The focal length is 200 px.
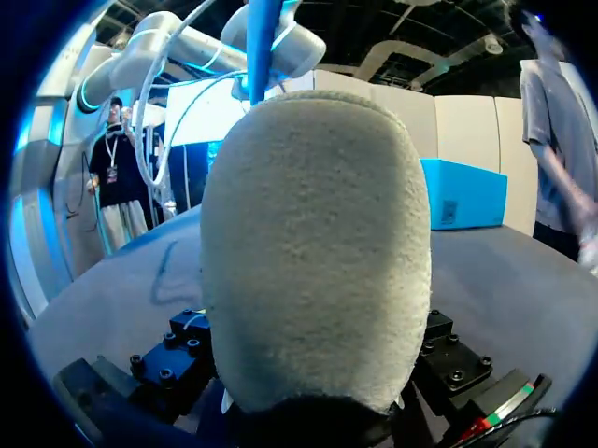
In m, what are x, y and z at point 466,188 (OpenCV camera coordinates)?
(0.326, -0.088, 0.314)

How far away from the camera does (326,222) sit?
0.049m

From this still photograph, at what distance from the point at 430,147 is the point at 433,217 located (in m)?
2.110

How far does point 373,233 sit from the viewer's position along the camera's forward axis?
0.160ft

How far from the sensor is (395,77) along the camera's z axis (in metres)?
3.608

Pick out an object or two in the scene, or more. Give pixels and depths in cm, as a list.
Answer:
- insole (316, 252): 4.8 cm

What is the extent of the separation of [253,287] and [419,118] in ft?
8.120

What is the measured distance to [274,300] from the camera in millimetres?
46

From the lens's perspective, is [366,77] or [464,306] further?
[366,77]

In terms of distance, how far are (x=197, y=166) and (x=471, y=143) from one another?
2.968 m

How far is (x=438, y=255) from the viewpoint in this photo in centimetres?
24.0

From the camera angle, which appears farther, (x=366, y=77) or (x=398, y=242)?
(x=366, y=77)

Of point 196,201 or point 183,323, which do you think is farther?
point 196,201

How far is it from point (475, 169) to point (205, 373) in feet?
1.649

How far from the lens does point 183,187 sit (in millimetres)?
1951

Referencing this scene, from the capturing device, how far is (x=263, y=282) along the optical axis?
4.7cm

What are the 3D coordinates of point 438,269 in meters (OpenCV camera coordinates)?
(0.156, 0.049, 0.203)

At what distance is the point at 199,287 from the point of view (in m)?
0.177
